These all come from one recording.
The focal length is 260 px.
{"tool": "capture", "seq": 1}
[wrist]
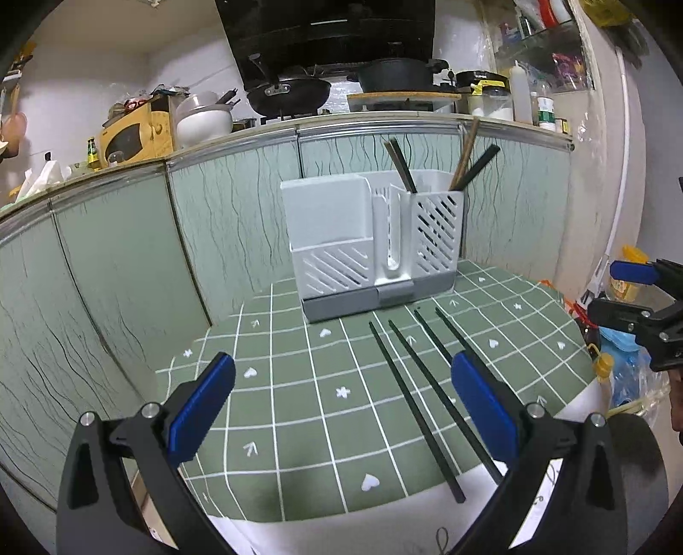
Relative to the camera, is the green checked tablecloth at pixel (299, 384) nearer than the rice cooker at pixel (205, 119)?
yes
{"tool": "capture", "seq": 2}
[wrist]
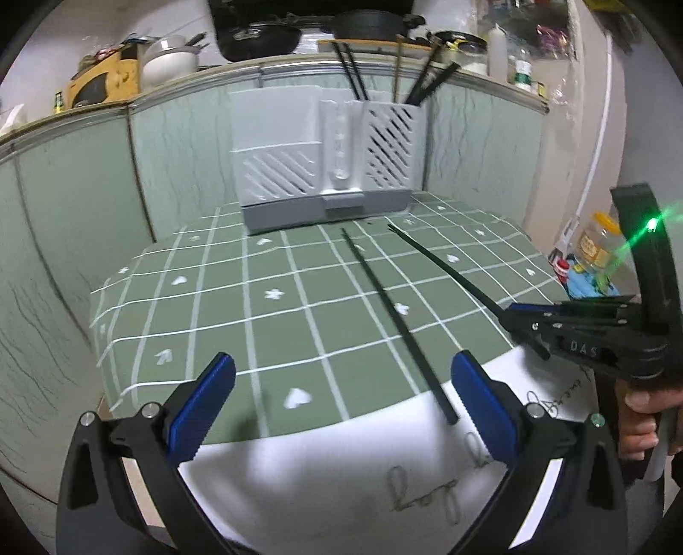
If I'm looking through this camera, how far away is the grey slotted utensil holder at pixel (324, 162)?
29.8 cm
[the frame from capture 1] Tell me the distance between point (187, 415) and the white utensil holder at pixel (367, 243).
28.6 cm
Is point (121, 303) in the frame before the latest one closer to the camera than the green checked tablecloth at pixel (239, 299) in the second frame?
no
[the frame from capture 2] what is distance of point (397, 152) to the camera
31.1 cm
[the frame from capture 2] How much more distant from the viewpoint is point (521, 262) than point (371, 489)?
18.0 cm
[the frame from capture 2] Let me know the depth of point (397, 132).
29.1 cm
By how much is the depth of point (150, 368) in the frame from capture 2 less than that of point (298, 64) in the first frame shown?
72.8 cm
